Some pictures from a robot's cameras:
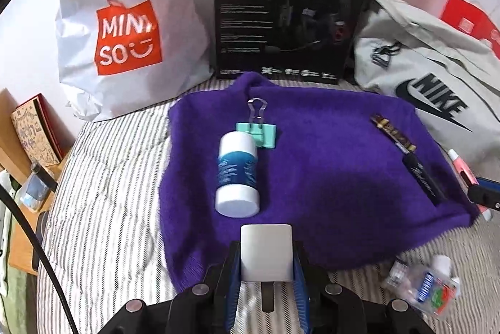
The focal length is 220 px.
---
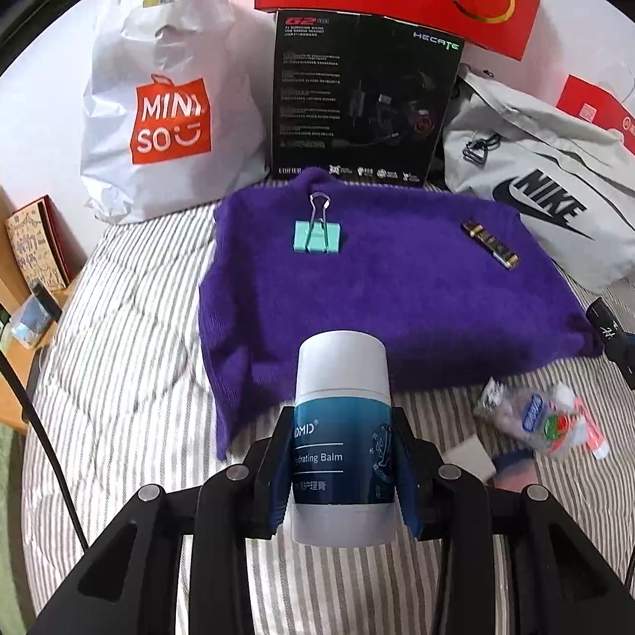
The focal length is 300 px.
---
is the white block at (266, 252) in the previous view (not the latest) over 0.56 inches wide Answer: Yes
